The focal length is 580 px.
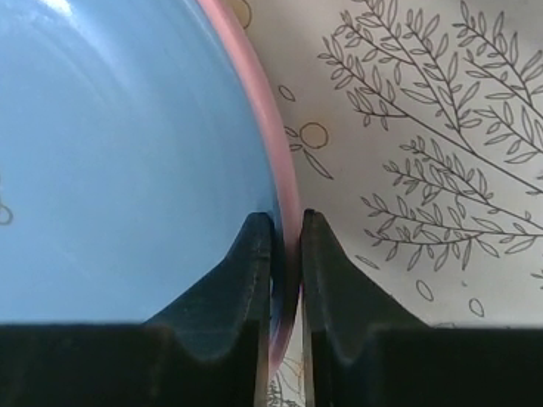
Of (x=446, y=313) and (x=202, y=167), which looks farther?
(x=446, y=313)

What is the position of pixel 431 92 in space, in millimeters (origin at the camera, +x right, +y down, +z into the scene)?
(42, -30, 150)

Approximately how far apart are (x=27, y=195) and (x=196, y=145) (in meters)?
0.05

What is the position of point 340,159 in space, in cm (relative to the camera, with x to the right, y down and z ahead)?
(2.0, -1.3, 16.9)

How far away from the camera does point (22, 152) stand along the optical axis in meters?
0.16

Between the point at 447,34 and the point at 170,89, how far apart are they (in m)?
0.07

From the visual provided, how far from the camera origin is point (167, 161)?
151 mm

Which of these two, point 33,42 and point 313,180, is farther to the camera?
point 313,180

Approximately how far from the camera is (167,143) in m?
0.15

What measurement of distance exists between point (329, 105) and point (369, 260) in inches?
1.95

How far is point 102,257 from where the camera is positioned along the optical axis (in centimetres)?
16.9

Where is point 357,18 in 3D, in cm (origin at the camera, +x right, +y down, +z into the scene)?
(2.3, -4.9, 15.0)

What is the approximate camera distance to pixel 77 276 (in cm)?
17.4

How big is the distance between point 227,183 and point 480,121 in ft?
0.22

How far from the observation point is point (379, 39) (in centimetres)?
15.0

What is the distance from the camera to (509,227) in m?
0.16

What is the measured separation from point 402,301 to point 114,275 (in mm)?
86

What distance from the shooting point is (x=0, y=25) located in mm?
140

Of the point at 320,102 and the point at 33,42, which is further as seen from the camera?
the point at 320,102

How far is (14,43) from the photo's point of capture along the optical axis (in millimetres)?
142
